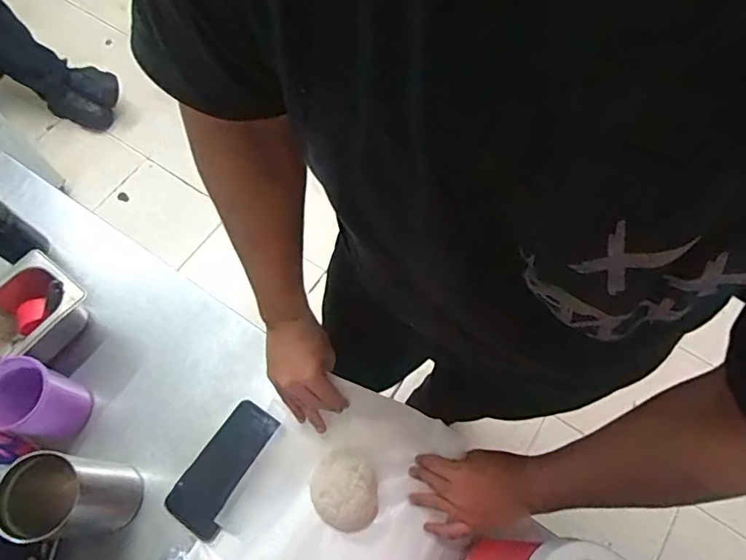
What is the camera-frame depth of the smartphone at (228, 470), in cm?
67.3
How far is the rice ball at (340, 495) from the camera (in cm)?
64.2
